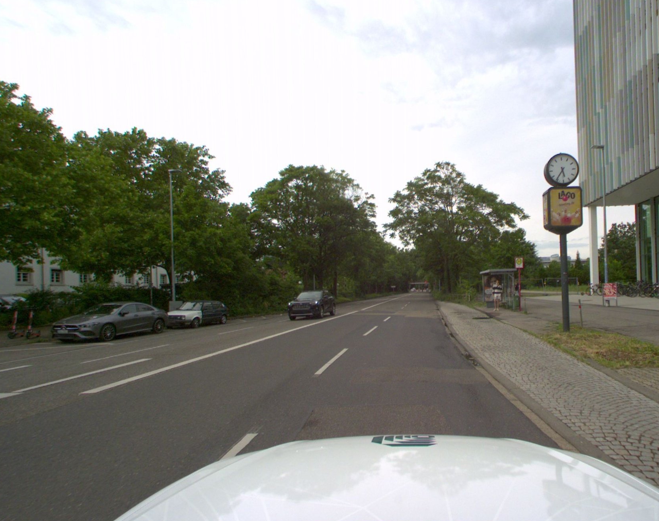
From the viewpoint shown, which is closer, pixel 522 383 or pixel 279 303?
pixel 522 383

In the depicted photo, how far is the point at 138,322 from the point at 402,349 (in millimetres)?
12603

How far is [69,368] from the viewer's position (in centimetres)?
948

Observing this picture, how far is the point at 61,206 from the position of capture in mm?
20109

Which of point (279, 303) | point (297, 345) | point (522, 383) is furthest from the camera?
point (279, 303)

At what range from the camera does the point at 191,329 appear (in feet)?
68.8

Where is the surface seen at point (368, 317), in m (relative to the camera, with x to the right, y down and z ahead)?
(2.34, 3.16, 21.48)

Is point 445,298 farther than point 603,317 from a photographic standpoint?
Yes

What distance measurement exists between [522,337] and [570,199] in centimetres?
428

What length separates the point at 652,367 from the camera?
5539 millimetres

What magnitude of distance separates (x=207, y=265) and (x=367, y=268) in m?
53.8

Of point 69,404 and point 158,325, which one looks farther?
point 158,325

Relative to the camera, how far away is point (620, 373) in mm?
5418

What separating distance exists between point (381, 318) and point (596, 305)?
12062 mm

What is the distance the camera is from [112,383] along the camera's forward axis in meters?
7.32

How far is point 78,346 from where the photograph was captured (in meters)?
15.0

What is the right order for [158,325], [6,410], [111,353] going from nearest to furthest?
[6,410], [111,353], [158,325]

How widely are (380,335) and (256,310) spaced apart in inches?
751

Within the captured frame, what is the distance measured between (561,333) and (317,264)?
3759cm

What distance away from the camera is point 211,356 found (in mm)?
9723

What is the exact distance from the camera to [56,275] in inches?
1670

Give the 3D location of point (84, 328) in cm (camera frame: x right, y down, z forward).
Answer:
(-855, 248, 1557)

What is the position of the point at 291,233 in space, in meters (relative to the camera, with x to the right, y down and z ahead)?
(-3.90, -2.93, 45.58)
